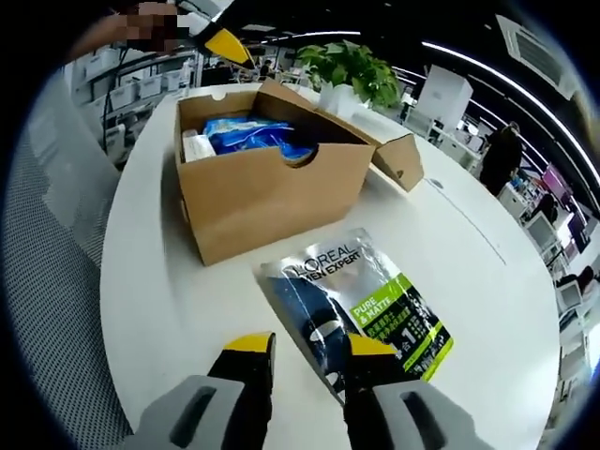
1. depth of the spot at pixel (206, 84)
Answer in a sentence.
I'd say 168.4 cm.
2. What distance is the spot at pixel (311, 133) from the camera at? Tell me briefly.
About 21.2 cm.
3. What is the Euclidean distance between the spot at pixel (203, 306) and the spot at pixel (421, 106)? Tell me briefly.
About 586.3 cm apart.
4. Depth reading at the spot at pixel (421, 106)? Answer in a sentence.
I'd say 365.2 cm.
